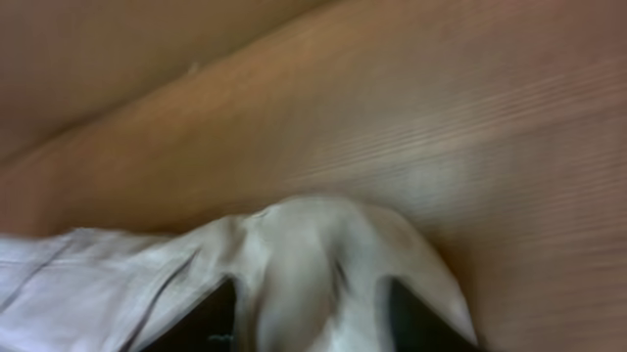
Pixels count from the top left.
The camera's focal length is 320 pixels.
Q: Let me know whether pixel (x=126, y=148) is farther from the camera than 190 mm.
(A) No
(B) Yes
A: B
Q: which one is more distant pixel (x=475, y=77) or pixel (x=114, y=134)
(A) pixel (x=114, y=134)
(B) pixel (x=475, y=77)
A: A
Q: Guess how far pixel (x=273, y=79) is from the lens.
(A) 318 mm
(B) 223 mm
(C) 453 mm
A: A
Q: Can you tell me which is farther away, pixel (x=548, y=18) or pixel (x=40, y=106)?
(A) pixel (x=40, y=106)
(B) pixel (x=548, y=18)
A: A
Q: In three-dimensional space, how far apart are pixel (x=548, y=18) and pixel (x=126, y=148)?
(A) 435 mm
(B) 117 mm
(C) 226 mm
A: A
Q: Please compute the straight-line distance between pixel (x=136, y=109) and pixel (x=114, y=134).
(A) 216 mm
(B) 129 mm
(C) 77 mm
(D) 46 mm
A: D
